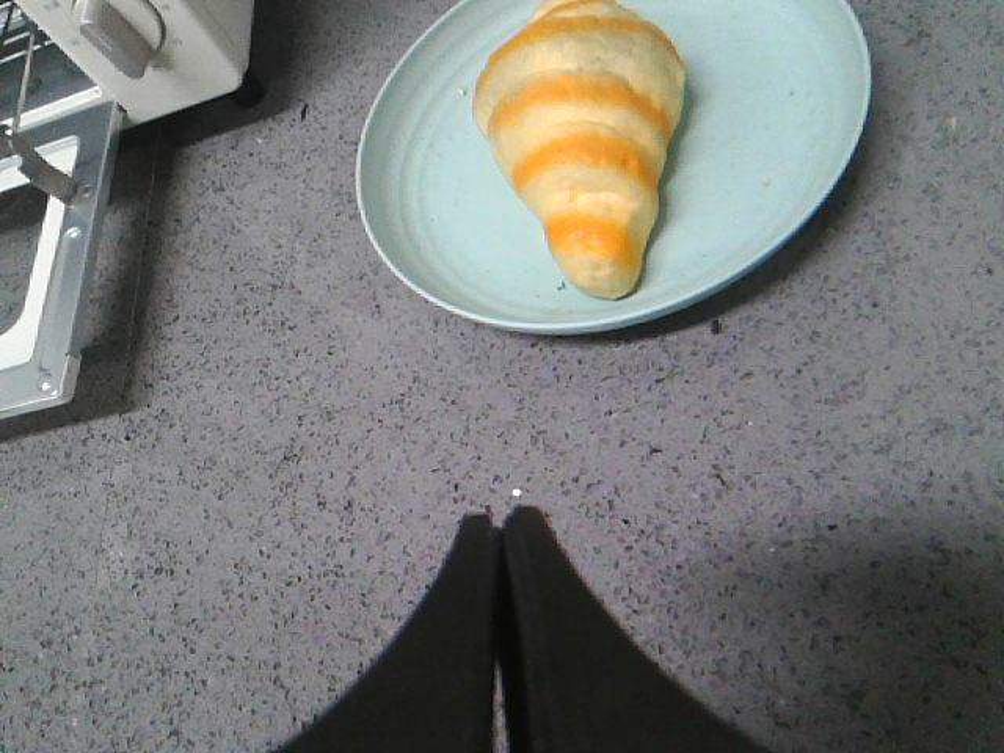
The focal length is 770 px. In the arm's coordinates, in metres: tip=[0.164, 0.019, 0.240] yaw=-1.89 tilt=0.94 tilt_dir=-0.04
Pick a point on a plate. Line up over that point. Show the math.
Plate: at (778, 71)
Going straight down, the gripper lands at: (669, 678)
Gap right in the image ≈ 0.072 m
Gap up in the image ≈ 0.218 m
Image right, in the arm's axes = (cos(yaw), sin(yaw)) = (cos(-1.89), sin(-1.89)) = (-0.314, -0.949)
Image up, in the arm's axes = (-sin(yaw), cos(yaw)) = (0.949, -0.314)
Move = gap right * image right + gap up * image up = 0.072 * (-0.314, -0.949) + 0.218 * (0.949, -0.314) = (0.184, -0.137) m
Target = tip + move = (0.164, 0.019) + (0.184, -0.137) = (0.348, -0.118) m
Length of the move = sqrt(0.184^2 + (-0.137)^2) = 0.229 m
Already lined up (within 0.02 m)? 0.229 >= 0.02, so no
